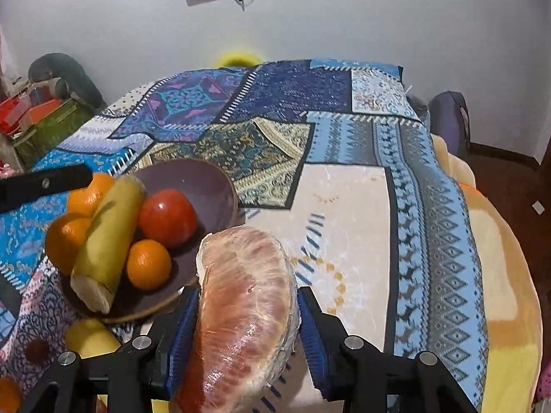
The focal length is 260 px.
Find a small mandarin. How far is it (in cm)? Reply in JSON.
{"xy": [148, 264], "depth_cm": 17.5}
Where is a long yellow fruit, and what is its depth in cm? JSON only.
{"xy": [111, 235], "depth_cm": 18.0}
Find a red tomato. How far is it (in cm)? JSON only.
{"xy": [169, 216], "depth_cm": 18.9}
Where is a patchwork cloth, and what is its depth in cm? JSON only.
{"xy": [357, 214], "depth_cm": 20.7}
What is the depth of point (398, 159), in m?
0.27
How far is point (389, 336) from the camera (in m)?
0.14
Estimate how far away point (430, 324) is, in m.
0.14
